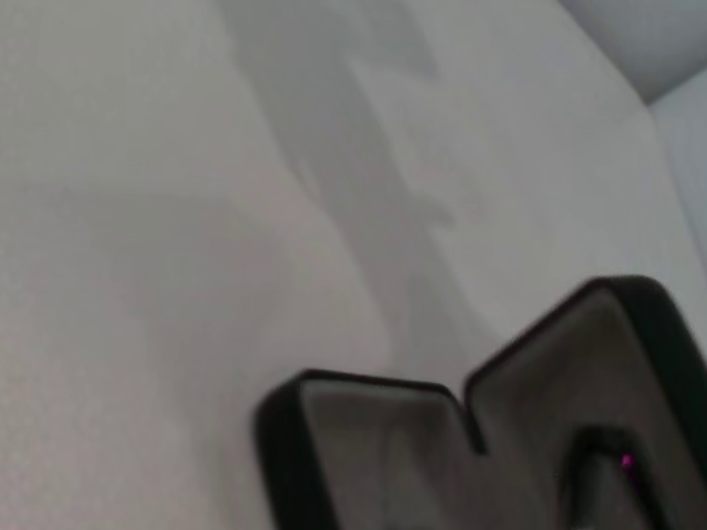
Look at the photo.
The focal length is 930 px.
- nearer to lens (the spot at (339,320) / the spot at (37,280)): the spot at (37,280)
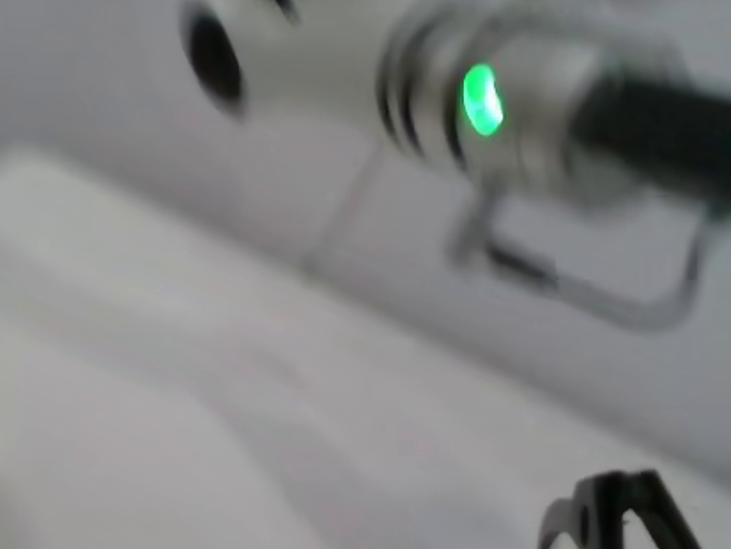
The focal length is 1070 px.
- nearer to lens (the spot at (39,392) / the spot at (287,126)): the spot at (39,392)
